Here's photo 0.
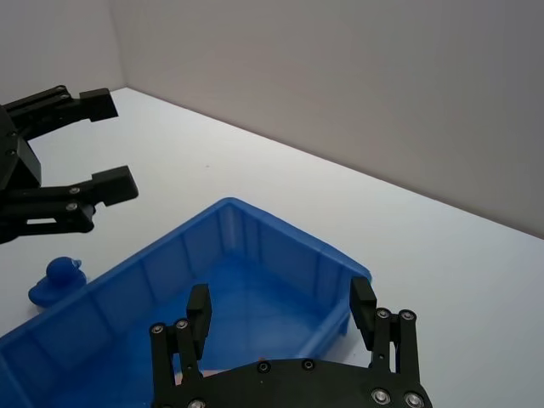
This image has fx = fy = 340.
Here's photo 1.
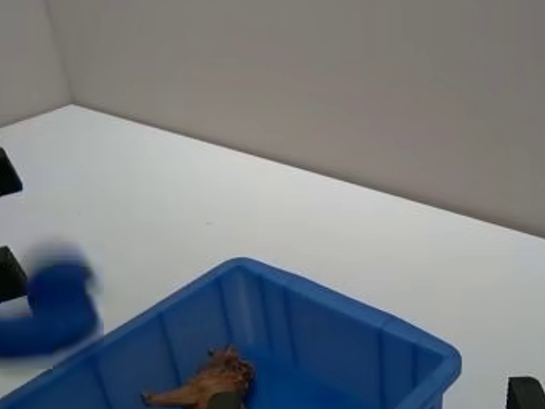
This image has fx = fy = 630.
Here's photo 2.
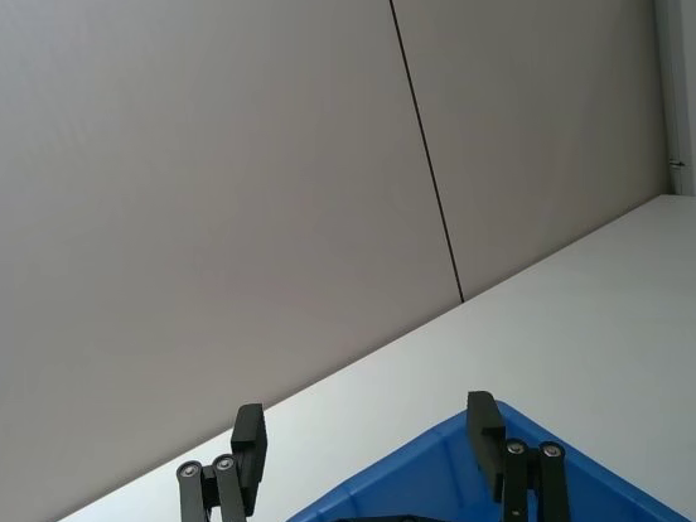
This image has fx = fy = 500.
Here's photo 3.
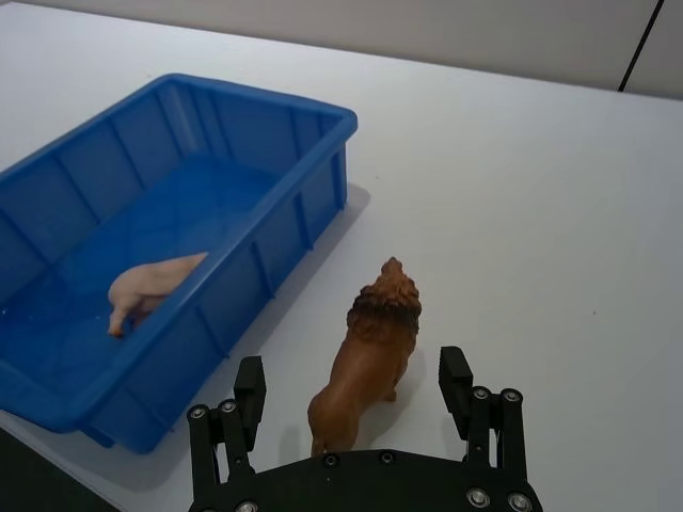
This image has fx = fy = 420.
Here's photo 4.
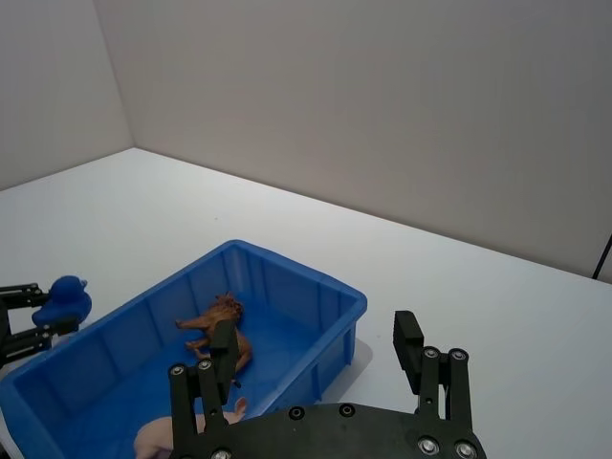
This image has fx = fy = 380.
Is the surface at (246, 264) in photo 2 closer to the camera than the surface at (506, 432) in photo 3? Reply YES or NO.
NO
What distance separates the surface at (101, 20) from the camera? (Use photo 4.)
79.1 cm
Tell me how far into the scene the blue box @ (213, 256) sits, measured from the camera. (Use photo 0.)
37.5 cm
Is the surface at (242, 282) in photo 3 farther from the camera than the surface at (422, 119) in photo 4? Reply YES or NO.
NO
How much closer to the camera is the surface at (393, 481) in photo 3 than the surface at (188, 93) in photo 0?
60.9 cm
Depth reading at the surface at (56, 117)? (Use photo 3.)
45.8 cm
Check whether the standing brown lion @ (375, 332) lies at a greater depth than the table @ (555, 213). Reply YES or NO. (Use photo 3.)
NO
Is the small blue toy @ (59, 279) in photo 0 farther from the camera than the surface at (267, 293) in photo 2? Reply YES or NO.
NO
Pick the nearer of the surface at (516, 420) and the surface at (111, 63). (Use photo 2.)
The surface at (516, 420)
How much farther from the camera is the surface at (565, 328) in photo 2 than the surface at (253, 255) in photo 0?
16.3 cm
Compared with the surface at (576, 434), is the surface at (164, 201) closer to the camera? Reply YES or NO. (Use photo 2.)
NO
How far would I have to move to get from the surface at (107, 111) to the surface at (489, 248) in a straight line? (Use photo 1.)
62.0 cm
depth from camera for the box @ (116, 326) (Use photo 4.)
33.1 cm
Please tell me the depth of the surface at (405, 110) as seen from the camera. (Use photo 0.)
44.9 cm
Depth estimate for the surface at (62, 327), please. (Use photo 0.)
26.4 cm
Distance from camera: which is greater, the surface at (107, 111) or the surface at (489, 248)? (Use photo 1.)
The surface at (107, 111)
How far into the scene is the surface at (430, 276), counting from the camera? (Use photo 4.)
45.9 cm
